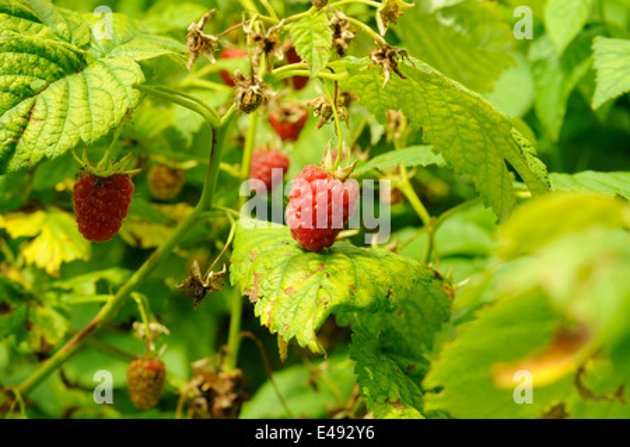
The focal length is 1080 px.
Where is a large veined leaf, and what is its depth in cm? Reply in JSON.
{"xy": [319, 280], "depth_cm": 28.7}
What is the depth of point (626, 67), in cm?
36.5
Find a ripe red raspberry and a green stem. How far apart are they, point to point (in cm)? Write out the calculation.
Ripe red raspberry: at (319, 208), depth ≈ 29.1 cm
Green stem: at (156, 257), depth ≈ 32.0 cm
Gap across the image ≈ 5.0 cm
Depth gap = 32.0 - 29.1 = 2.9 cm
Total distance = √(gap across the image² + depth gap²) = √(5.0² + 2.9²) = 5.8 cm
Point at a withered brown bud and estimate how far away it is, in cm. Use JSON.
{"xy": [200, 41], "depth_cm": 28.9}
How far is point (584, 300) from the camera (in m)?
0.176
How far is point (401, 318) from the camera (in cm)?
34.5
